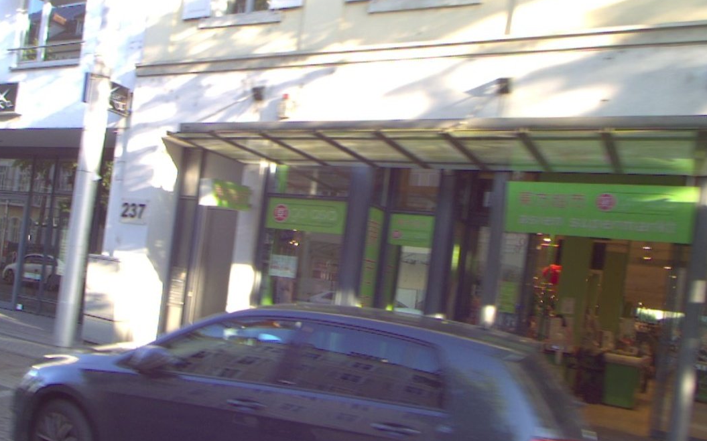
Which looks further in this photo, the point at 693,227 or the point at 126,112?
the point at 126,112

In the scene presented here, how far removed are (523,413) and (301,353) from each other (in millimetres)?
1281

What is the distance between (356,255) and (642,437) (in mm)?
4364

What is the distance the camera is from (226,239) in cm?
1294

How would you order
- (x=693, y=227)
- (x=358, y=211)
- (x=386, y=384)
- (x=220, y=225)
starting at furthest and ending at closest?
(x=220, y=225) → (x=358, y=211) → (x=693, y=227) → (x=386, y=384)

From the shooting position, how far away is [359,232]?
361 inches

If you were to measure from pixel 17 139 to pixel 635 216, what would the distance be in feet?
38.6

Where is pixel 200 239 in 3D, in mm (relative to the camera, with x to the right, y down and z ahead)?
(-2575, 310, 10890)

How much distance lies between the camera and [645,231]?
26.2 ft

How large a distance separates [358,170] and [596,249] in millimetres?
6744

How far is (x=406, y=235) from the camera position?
979cm

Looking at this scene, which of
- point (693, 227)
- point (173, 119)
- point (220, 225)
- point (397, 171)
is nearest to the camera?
point (693, 227)

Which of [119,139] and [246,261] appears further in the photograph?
[119,139]

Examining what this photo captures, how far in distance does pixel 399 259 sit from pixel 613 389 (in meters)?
4.87

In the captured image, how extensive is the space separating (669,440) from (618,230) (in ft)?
9.56

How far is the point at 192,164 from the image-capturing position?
37.3 ft

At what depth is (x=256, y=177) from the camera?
982 centimetres

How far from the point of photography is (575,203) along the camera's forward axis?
27.2ft

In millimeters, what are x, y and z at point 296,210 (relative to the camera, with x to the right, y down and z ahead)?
(-839, -141, 9608)

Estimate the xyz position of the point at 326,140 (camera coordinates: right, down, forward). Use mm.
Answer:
(-322, -872, 7676)

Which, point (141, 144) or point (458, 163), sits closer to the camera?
point (458, 163)

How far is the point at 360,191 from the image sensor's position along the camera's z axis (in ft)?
30.2

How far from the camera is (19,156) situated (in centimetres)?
1435
